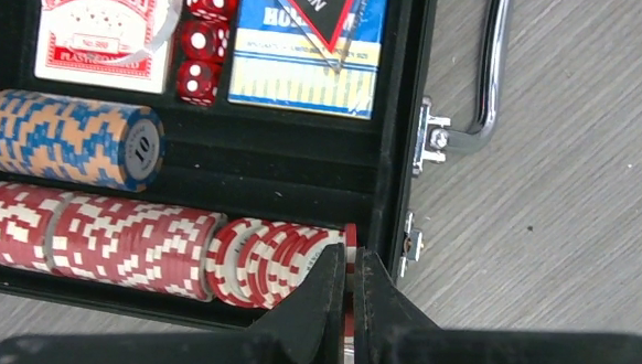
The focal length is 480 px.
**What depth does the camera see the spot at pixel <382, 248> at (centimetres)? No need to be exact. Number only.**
20

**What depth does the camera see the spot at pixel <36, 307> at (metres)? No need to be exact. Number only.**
0.27

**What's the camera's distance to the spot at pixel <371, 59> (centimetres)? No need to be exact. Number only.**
21

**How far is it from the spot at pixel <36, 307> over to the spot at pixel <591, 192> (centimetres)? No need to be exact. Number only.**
30

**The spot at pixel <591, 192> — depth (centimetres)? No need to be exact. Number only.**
22

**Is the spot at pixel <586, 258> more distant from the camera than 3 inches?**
yes

